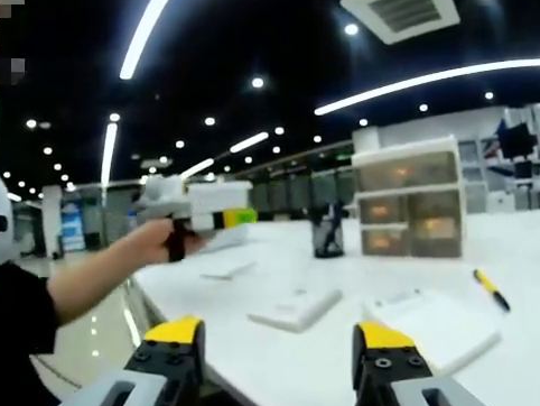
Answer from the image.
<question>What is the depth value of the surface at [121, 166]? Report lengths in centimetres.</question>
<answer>532 centimetres</answer>
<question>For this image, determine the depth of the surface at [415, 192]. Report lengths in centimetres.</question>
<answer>39 centimetres</answer>
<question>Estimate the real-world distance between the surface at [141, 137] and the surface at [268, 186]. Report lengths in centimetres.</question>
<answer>338 centimetres</answer>
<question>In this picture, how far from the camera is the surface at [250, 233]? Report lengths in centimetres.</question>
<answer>123 centimetres</answer>
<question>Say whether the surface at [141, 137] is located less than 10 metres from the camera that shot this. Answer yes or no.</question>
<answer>Yes</answer>
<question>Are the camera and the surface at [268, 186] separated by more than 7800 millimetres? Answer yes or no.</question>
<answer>No</answer>
